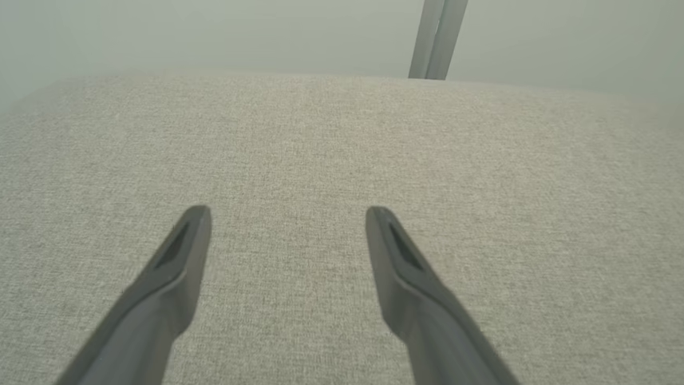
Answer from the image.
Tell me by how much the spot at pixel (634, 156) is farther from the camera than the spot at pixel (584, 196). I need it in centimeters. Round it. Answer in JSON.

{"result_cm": 5}

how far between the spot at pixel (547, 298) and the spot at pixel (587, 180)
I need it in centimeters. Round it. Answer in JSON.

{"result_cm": 12}

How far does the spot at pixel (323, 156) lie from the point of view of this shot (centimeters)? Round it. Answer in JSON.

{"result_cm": 29}

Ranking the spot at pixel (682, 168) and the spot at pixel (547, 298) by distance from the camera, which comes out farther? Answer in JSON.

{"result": "spot at pixel (682, 168)"}

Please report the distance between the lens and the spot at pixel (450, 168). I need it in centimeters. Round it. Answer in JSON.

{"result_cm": 29}

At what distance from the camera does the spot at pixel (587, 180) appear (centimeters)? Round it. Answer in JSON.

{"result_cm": 30}

